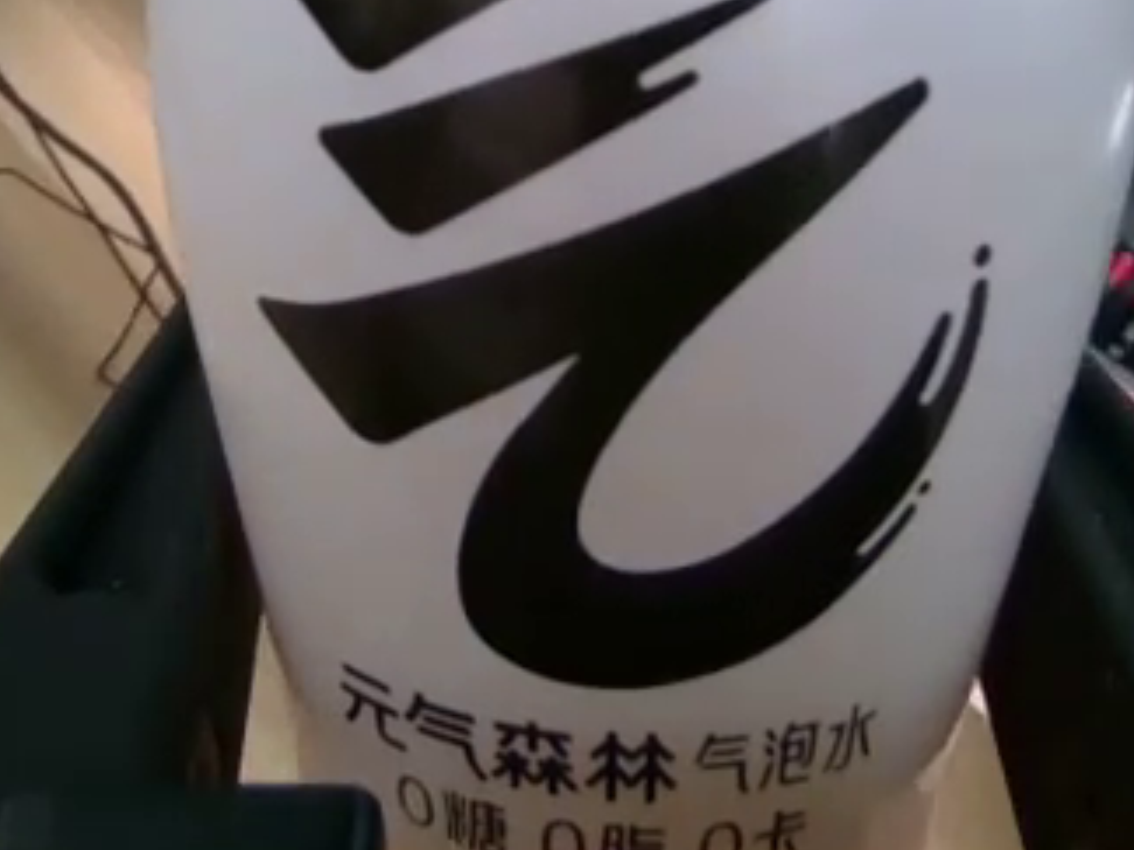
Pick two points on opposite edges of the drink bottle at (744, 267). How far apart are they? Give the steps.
Physical span ≈ 6.0 cm
Edge pixels: (183, 267), (1097, 267)
Span in the image = 1097 − 183 = 914 px
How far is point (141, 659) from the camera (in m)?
0.076
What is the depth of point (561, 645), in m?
0.076
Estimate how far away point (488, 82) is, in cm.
6.2
